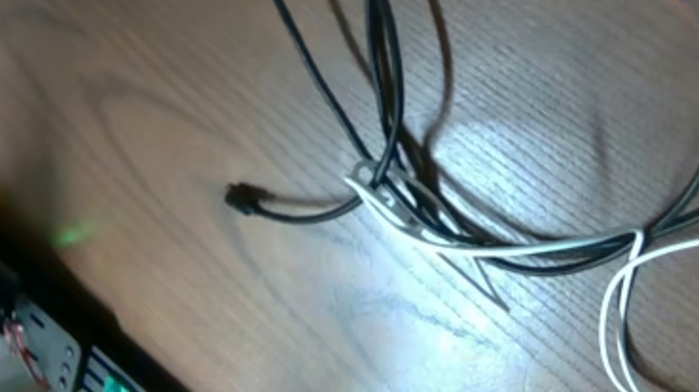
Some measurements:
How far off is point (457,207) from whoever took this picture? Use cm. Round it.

30 centimeters.

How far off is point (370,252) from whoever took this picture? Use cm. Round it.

34 centimeters.

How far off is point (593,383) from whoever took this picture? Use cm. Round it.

28 centimeters.

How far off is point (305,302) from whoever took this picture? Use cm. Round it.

37 centimeters.

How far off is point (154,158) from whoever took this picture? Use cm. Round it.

41 centimeters.

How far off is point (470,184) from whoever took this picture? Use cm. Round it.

29 centimeters.

